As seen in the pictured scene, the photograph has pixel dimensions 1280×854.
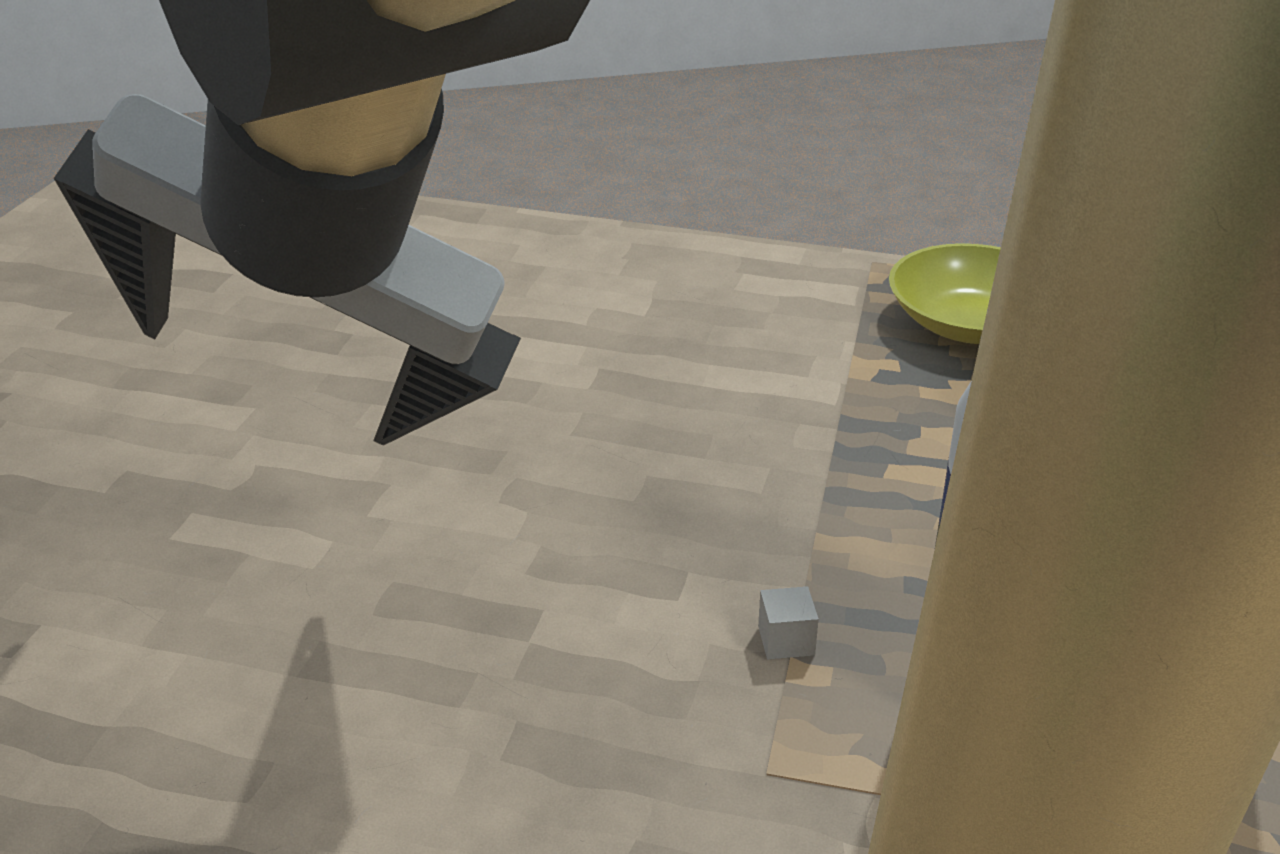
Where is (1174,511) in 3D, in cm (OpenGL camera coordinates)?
(7.3, -1.1, -19.0)

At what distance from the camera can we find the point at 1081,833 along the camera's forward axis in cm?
23.2

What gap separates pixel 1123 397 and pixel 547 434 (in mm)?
569

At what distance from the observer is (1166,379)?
179 mm

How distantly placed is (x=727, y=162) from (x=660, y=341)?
207.4 cm

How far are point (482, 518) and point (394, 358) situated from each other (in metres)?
0.161

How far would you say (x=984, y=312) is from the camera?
2.747 ft

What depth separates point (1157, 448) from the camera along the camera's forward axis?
18.6 centimetres

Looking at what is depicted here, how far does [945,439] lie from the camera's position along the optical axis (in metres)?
0.737

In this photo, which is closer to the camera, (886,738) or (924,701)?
(924,701)

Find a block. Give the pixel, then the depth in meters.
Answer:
(788, 622), 0.591 meters

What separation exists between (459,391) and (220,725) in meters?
0.173

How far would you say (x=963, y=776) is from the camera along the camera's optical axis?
0.792 feet

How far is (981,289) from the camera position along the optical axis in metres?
0.857

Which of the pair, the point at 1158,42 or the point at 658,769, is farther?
the point at 658,769

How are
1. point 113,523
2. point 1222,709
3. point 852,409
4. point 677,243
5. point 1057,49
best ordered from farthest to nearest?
point 677,243
point 852,409
point 113,523
point 1222,709
point 1057,49

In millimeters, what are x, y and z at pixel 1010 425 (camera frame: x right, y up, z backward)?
(54, 0, -205)

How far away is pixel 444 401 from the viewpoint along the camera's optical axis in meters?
0.551
